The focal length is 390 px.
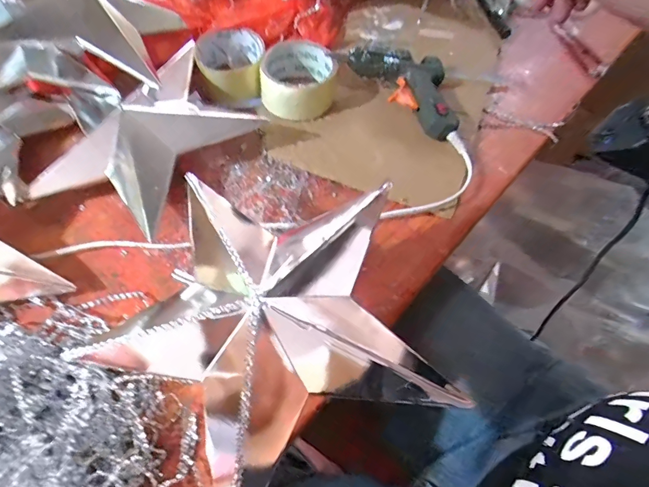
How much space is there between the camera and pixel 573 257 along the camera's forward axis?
765 millimetres

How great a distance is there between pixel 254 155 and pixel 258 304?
0.750ft

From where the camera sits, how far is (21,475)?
0.776ft

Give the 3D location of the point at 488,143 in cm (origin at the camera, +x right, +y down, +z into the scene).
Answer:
(17.4, -10.8, 43.9)

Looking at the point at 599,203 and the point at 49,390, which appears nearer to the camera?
the point at 49,390

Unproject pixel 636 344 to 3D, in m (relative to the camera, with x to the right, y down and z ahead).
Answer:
(0.512, 0.166, 0.700)

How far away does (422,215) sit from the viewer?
38.9cm

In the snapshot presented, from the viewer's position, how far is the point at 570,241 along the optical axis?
77.3cm

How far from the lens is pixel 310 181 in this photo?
1.333ft

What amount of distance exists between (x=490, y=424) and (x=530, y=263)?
0.456 meters

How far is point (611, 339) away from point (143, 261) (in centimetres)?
75.8

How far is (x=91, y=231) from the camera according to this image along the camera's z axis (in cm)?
36.8

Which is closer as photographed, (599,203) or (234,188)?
(234,188)

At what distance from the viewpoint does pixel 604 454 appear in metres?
0.216

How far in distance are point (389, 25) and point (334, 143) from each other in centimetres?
21.1

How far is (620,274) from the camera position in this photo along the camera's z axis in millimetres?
789

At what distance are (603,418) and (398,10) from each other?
1.621ft

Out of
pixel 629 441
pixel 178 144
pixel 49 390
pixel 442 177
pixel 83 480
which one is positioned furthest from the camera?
pixel 442 177

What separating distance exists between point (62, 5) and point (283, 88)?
0.797 ft

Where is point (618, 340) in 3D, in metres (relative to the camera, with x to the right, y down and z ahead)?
(0.490, 0.162, 0.708)

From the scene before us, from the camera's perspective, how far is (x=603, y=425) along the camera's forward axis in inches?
9.03

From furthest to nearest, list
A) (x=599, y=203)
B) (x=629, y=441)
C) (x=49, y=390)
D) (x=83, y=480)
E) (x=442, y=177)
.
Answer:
(x=599, y=203)
(x=442, y=177)
(x=49, y=390)
(x=83, y=480)
(x=629, y=441)

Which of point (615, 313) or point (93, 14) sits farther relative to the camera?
point (615, 313)
